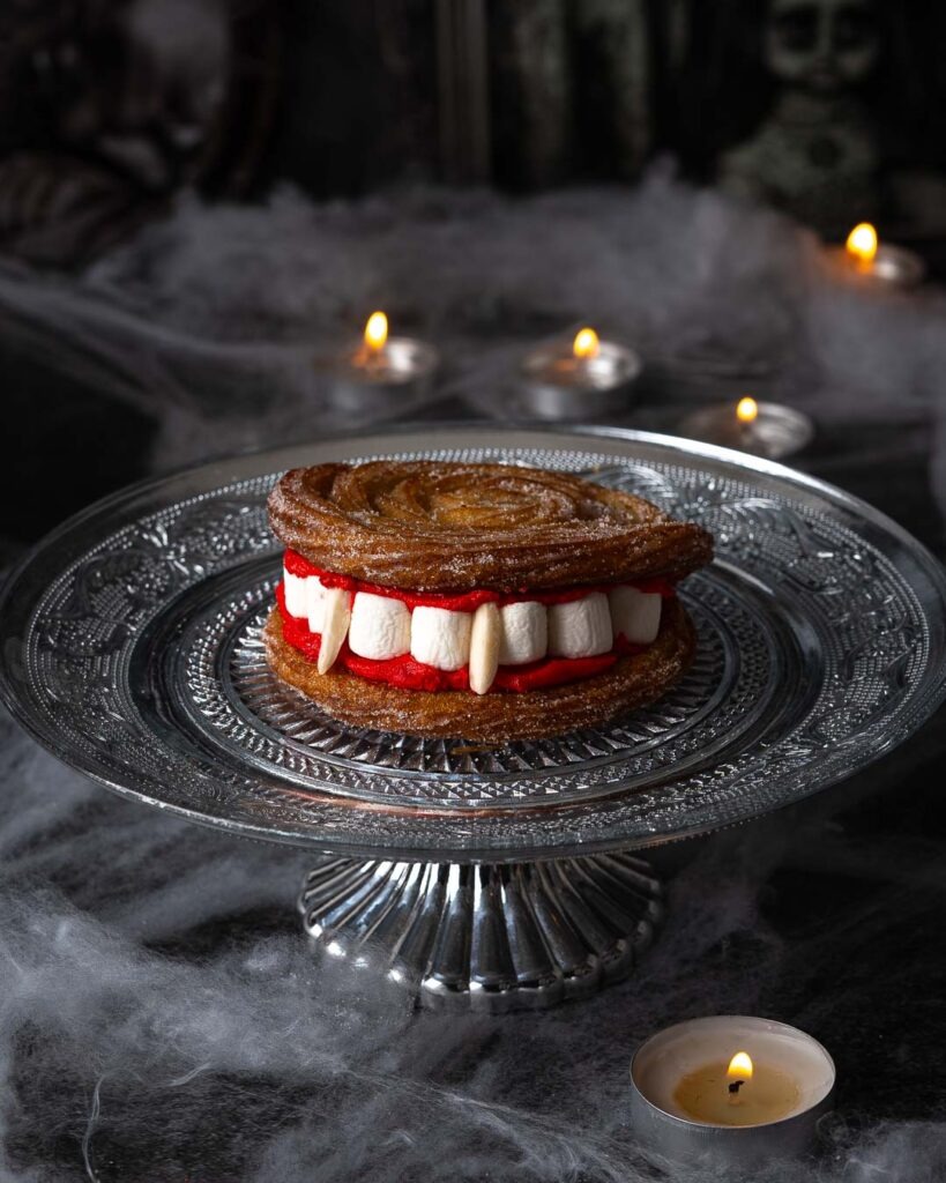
Ignore everything else; how wide is the tea light candle at (730,1091), in millimeters? 38
How long is the cake stand pedestal base, measured along its longest visible side, in millimeters? 75
who is bigger, the red frosting filling at (463,596) or the metal tea light holder at (751,428)? red frosting filling
how long is the spiral churro top at (478,528)
Answer in millimeters. 91
What distance is the metal tea light holder at (751,428) from the camera at, in millimeters? 792
The churro dessert — how long is it, in millimeters? 83
What's the straight distance from the tea light candle at (730,1091) over to the metal tea light holder at (751,428), in millimeters? 339
